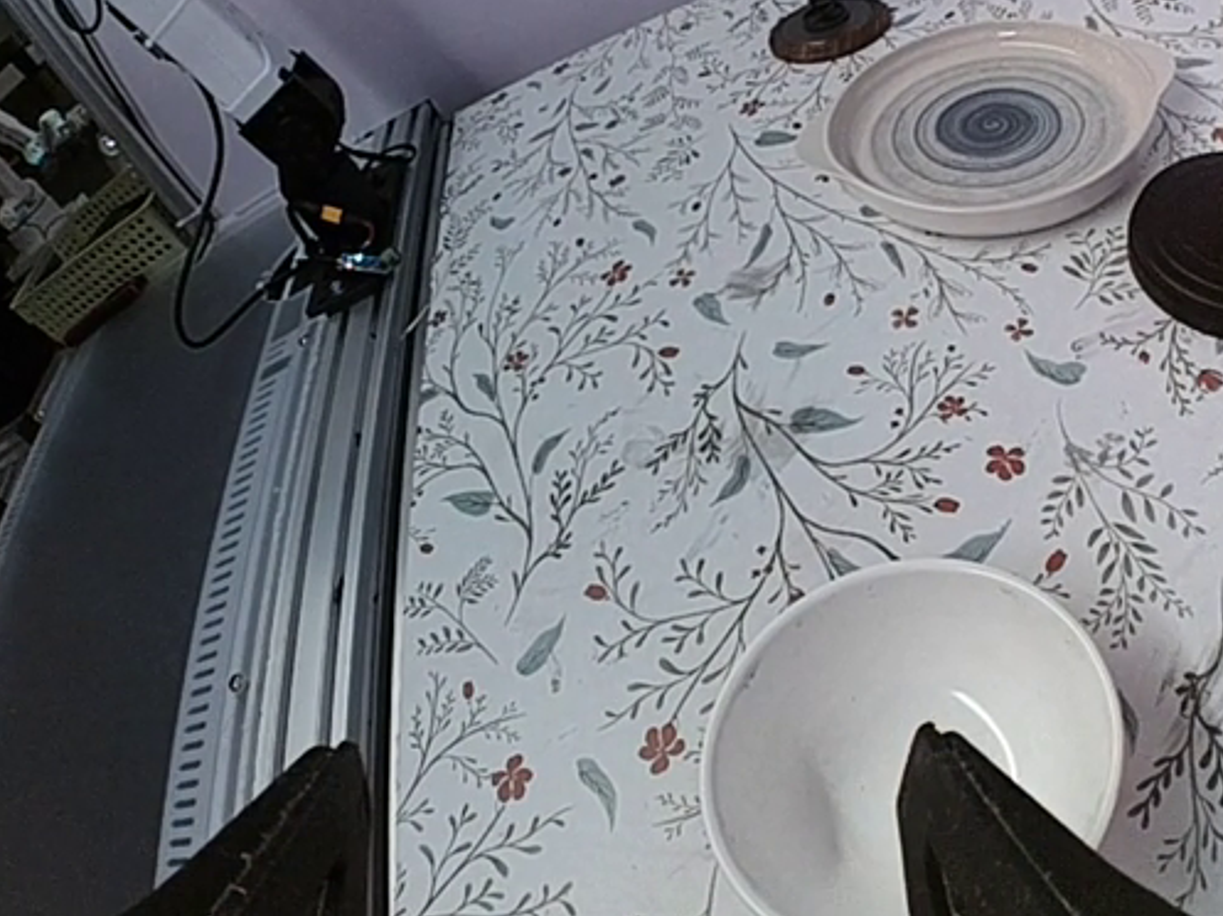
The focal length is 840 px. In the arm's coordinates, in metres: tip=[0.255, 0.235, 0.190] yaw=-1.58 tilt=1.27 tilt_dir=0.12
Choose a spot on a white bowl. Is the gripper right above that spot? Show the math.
White bowl: at (904, 646)
Where the gripper would land: (844, 910)
Gap right in the picture ≈ 0.028 m
Gap up in the picture ≈ 0.078 m
Picture right, in the arm's axes = (cos(yaw), sin(yaw)) = (cos(-1.58), sin(-1.58)) = (-0.009, -1.000)
Picture up, in the arm's axes = (-sin(yaw), cos(yaw)) = (1.000, -0.009)
Move = gap right × picture right + gap up × picture up = 0.028 × (-0.009, -1.000) + 0.078 × (1.000, -0.009) = (0.078, -0.029) m
New position = tip + move = (0.255, 0.235) + (0.078, -0.029) = (0.333, 0.206) m
Distance to move = √(0.078² + (-0.029)²) = 0.083 m
Lined up (within 0.02 m)? 0.083 ≥ 0.02, so no
